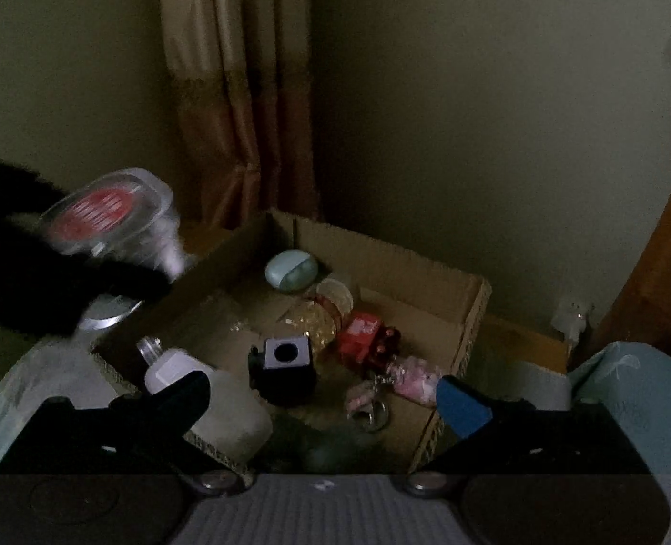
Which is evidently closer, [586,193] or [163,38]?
[163,38]

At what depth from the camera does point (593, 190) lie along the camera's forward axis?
0.57m

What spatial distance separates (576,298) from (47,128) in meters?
1.10

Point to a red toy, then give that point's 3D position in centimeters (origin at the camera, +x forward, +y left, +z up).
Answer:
(365, 342), at (29.0, -2.5, -5.8)

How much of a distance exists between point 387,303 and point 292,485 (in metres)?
0.32

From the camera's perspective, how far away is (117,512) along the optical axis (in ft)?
0.13

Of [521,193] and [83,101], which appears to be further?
[521,193]

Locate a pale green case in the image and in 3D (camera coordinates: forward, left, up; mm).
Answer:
(291, 270), at (365, 45, 2)

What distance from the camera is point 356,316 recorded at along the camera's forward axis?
1.032 ft

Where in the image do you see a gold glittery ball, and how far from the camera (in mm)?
[313, 323], 292 mm

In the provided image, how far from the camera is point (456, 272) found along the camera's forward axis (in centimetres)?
32.1

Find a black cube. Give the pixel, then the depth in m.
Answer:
[284, 363], 0.242 m

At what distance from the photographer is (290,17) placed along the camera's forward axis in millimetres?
486

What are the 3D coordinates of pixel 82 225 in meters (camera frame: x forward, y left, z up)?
(0.135, 0.119, 0.024)

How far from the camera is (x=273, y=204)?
0.67 meters

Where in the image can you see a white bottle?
(222, 406)

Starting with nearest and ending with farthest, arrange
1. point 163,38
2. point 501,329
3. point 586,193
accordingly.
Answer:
point 501,329 → point 163,38 → point 586,193

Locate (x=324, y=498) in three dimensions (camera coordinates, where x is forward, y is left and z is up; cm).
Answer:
(5.0, 0.2, -3.7)

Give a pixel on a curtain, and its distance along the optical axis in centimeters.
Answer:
[237,96], 49.5 centimeters

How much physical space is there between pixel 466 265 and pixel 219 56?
2.284ft

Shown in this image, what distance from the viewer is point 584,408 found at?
0.241 ft

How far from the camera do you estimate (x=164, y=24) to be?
1.424 feet

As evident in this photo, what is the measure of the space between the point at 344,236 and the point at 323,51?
0.58 m
